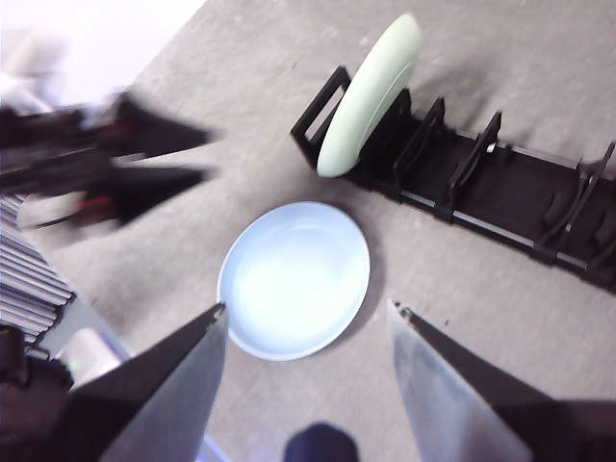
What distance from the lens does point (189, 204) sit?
67.2cm

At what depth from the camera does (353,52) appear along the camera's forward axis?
2.289 feet

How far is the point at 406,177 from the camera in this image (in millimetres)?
535

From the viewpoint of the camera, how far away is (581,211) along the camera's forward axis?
45.3 centimetres

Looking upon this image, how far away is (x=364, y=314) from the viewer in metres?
0.496

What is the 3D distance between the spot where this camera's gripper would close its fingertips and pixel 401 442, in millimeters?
360

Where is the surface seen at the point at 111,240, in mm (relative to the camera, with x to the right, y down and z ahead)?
(-325, 17, 693)

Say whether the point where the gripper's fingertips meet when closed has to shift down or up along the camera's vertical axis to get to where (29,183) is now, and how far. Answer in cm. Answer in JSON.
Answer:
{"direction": "up", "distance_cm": 6.5}

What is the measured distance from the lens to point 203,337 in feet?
0.335

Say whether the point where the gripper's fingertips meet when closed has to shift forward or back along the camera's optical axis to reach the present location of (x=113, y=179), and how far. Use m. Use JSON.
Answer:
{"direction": "forward", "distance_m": 0.227}

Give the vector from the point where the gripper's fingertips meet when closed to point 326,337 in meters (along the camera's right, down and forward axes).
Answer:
(0.011, 0.091, 0.363)

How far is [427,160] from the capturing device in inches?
21.56

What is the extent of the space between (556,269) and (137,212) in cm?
40.8

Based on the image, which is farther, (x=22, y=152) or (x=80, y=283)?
(x=80, y=283)

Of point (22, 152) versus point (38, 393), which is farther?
point (38, 393)

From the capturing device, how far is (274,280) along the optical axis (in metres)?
0.556

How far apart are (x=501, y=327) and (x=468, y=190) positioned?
0.164 m

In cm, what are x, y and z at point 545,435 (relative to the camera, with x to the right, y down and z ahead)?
(3.3, 3.0, 6.3)

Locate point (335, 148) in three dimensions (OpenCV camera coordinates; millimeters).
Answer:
(20, -84, 451)

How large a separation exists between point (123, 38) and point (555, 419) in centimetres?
124.6

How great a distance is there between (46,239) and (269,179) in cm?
42.1

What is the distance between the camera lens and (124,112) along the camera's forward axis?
1.201ft

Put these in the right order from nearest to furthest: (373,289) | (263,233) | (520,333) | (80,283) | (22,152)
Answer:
1. (22,152)
2. (520,333)
3. (373,289)
4. (263,233)
5. (80,283)

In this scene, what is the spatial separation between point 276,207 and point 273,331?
0.583 ft

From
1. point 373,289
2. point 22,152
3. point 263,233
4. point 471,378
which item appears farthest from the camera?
point 263,233

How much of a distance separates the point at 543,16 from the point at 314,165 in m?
0.373

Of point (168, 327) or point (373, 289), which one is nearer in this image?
point (373, 289)
